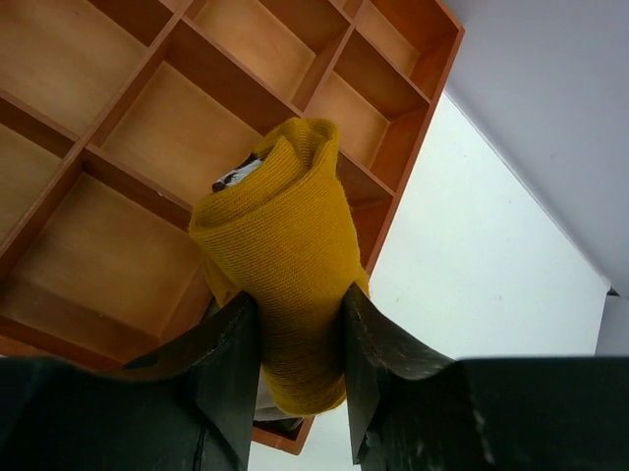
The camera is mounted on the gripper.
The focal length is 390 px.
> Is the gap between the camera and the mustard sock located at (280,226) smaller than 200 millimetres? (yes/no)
yes
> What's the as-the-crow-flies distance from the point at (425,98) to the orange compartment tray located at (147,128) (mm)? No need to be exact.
198 millimetres
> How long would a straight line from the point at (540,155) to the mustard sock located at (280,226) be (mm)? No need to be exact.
382 millimetres
